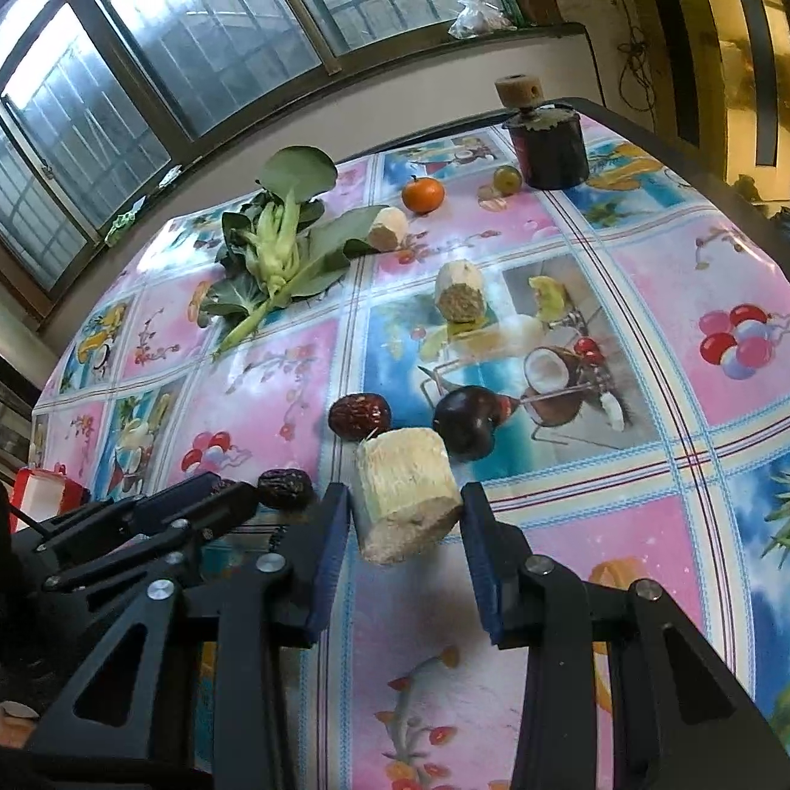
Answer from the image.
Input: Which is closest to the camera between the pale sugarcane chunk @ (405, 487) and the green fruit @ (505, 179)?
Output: pale sugarcane chunk
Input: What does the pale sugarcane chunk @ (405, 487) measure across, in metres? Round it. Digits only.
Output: 0.03
